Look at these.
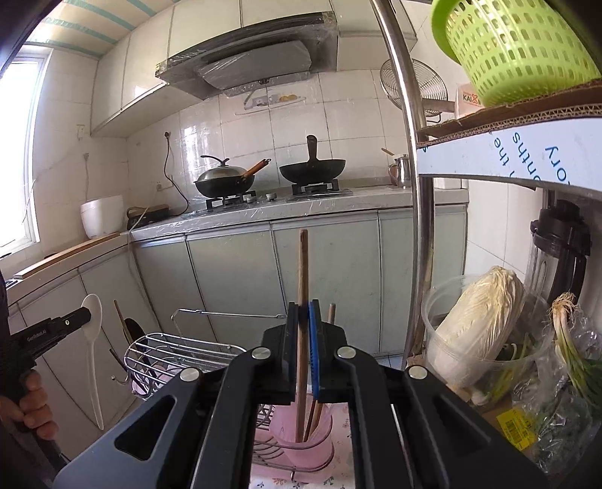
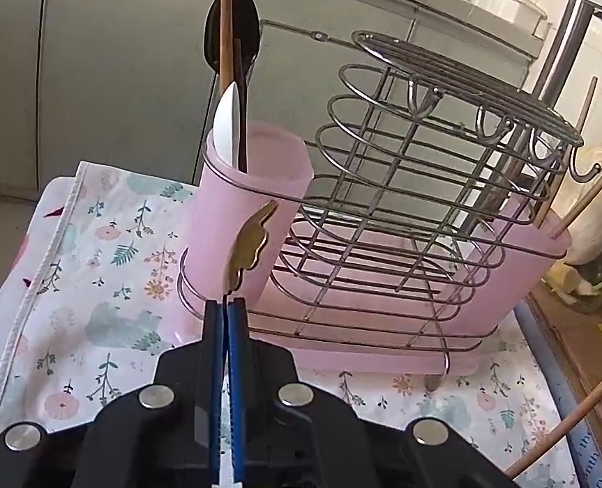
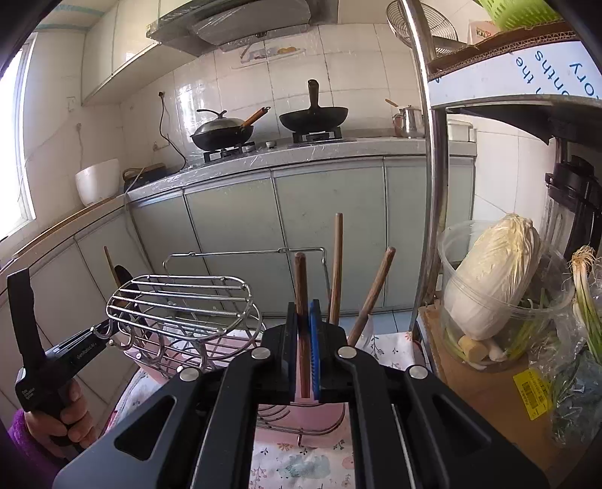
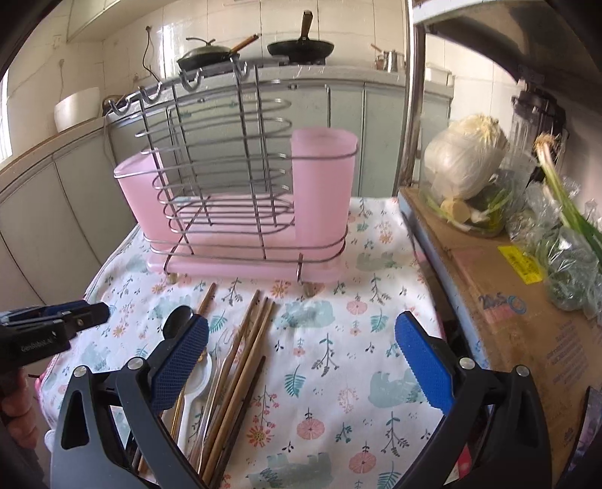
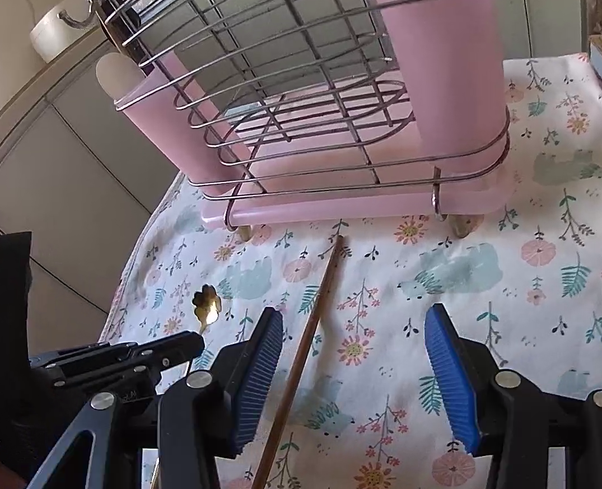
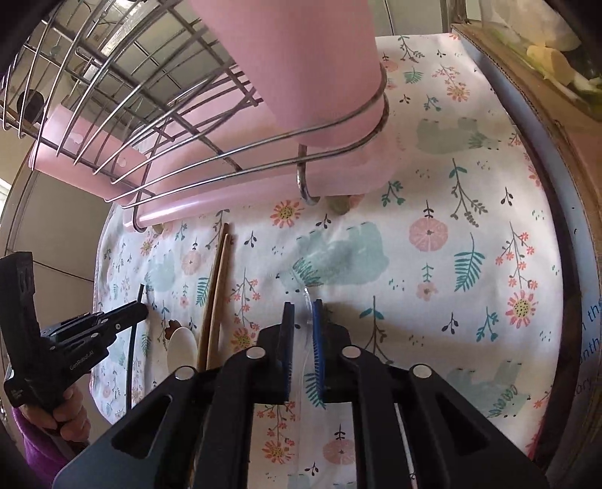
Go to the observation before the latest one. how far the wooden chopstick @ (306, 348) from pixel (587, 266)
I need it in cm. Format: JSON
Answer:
{"result_cm": 18.7}
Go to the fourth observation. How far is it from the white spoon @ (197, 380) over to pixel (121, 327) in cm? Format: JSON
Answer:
{"result_cm": 14.4}
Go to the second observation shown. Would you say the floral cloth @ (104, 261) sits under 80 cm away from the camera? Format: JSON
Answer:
{"result": true}
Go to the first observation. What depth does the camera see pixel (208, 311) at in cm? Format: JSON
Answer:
{"result_cm": 101.1}
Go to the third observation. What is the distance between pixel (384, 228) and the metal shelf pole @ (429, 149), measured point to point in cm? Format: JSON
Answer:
{"result_cm": 55.9}
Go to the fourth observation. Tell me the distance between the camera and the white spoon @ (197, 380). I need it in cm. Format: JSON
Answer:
{"result_cm": 18.1}
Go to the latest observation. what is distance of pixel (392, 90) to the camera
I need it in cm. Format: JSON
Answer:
{"result_cm": 15.0}
